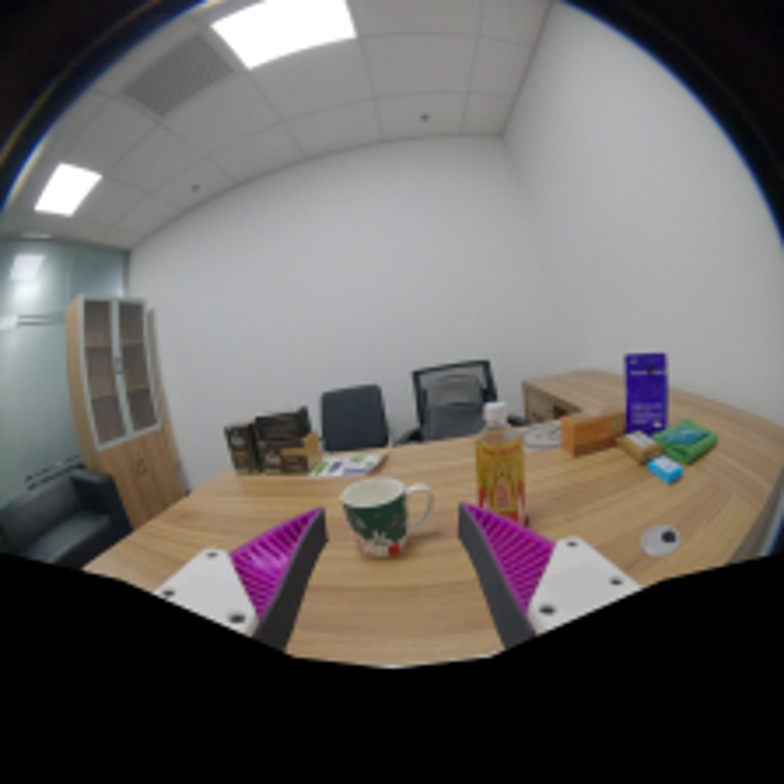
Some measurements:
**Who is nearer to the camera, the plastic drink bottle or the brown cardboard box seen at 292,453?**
the plastic drink bottle

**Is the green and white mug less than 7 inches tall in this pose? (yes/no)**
yes

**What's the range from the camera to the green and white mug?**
14.2 inches

